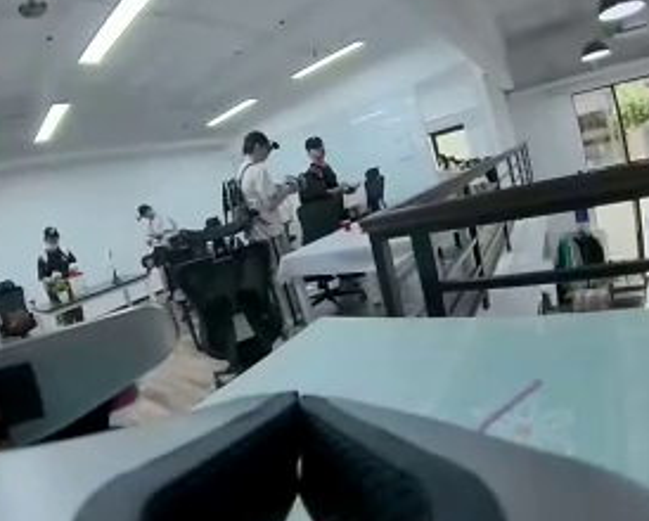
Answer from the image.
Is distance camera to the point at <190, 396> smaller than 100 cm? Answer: no
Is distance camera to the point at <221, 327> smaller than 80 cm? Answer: no
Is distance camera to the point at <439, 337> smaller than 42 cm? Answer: no
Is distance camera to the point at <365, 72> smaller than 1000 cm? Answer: yes
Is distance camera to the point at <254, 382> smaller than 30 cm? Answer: no
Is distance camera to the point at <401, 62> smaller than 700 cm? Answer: yes
